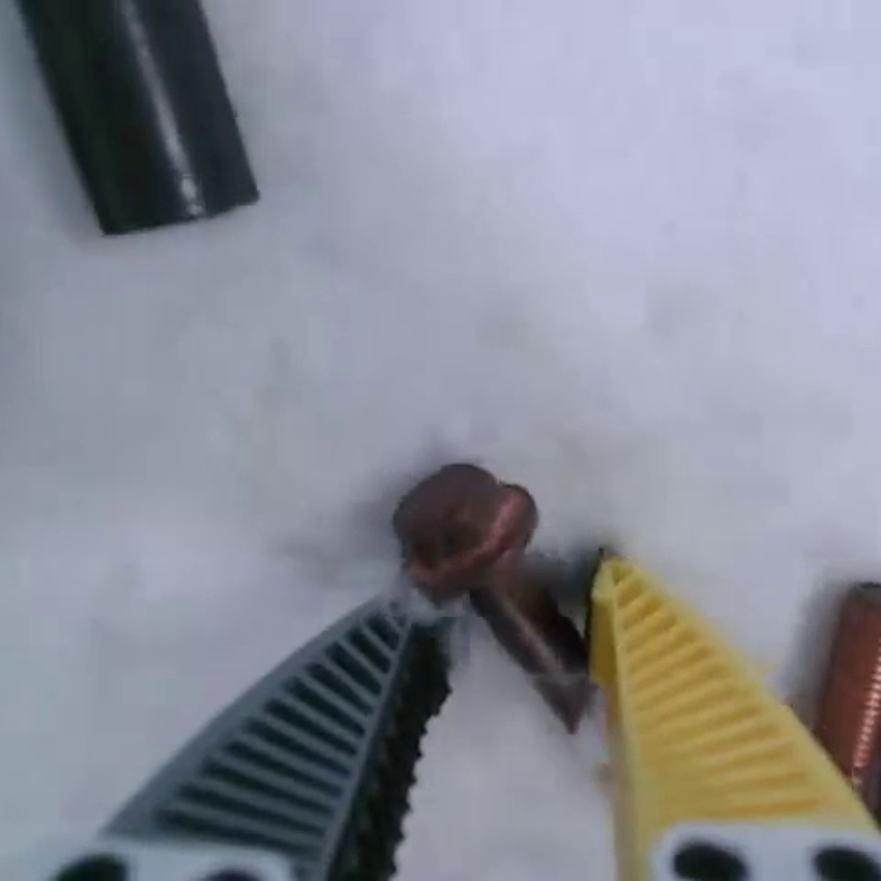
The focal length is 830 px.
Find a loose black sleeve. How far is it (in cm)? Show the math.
Pixel: (142, 111)
Endpoints: (61, 124), (222, 76)
Apparent span = sqrt((222 - 61)**2 + (124 - 76)**2) = 168 px
Actual span ~ 1.8 cm
Depth = focal length * actual span / apparent span = 830 * 1.8 / 168 = 8.9 cm
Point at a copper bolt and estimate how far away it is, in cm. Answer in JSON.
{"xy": [472, 533], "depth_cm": 11.1}
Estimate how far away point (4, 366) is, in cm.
11.3
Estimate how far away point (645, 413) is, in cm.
12.1
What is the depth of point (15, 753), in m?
0.133
